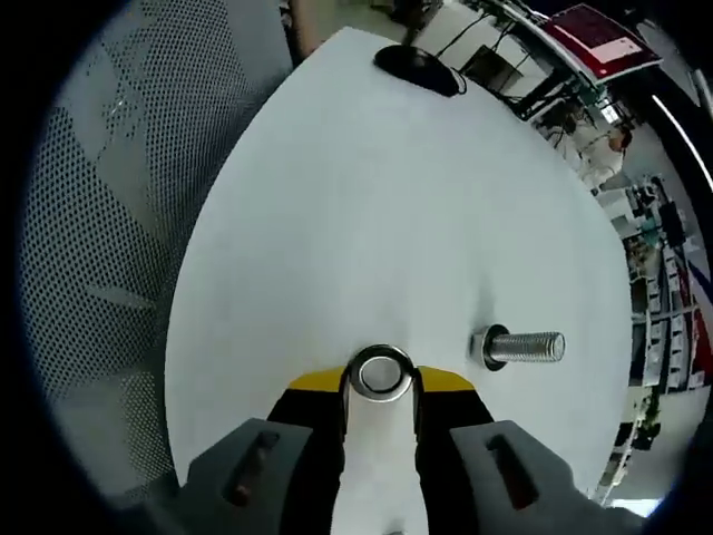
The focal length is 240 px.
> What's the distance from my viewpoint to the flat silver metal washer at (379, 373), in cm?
12.5 cm
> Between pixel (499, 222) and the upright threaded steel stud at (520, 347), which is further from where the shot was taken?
pixel (499, 222)
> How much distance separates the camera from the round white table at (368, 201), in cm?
15.6 cm
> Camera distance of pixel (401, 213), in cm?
16.3 cm
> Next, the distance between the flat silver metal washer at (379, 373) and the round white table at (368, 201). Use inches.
4.4 in
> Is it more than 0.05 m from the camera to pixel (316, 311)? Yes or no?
yes
